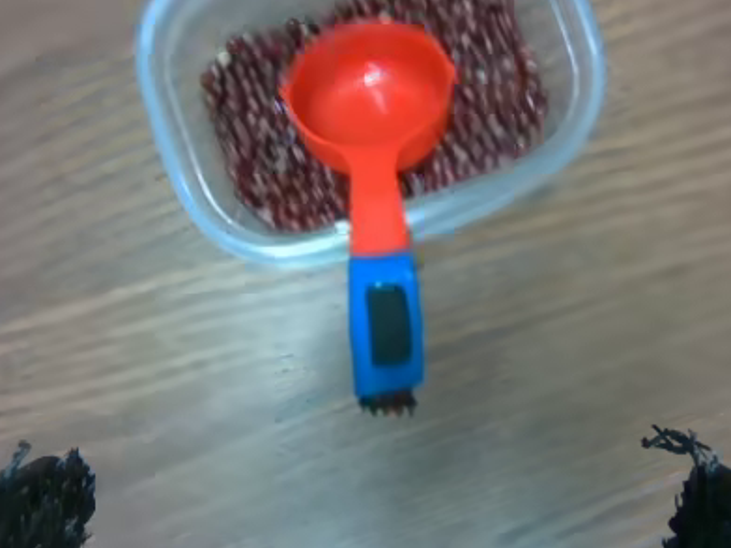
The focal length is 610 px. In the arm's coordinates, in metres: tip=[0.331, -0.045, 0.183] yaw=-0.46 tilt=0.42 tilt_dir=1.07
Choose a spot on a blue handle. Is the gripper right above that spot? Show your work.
Blue handle: at (384, 287)
Spot straight below the gripper: (384, 377)
Error right in the picture ~ 0.000 m
Error up in the picture ~ 0.028 m
Picture right, in the arm's axes = (cos(yaw), sin(yaw)) = (cos(-0.46), sin(-0.46)) = (0.896, -0.444)
Picture up, in the arm's axes = (-sin(yaw), cos(yaw)) = (0.444, 0.896)
Move = error right * picture right + error up * picture up = 0.000 * (0.896, -0.444) + 0.028 * (0.444, 0.896) = (0.012, 0.025) m
New position = tip + move = (0.331, -0.045) + (0.012, 0.025) = (0.343, -0.020) m
Length of the move = sqrt(0.012**2 + 0.025**2) = 0.028 m
Lined up (within 0.02 m)? 0.028 >= 0.02, so no
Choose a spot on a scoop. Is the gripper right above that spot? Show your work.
Scoop: at (367, 92)
Spot straight below the gripper: (384, 377)
Error right in the picture ~ -0.008 m
Error up in the picture ~ 0.108 m
Picture right, in the arm's axes = (cos(yaw), sin(yaw)) = (cos(-0.46), sin(-0.46)) = (0.896, -0.444)
Picture up, in the arm's axes = (-sin(yaw), cos(yaw)) = (0.444, 0.896)
Move = error right * picture right + error up * picture up = -0.008 * (0.896, -0.444) + 0.108 * (0.444, 0.896) = (0.041, 0.100) m
New position = tip + move = (0.331, -0.045) + (0.041, 0.100) = (0.372, 0.055) m
Length of the move = sqrt(0.041**2 + 0.100**2) = 0.108 m
Lined up (within 0.02 m)? 0.108 >= 0.02, so no
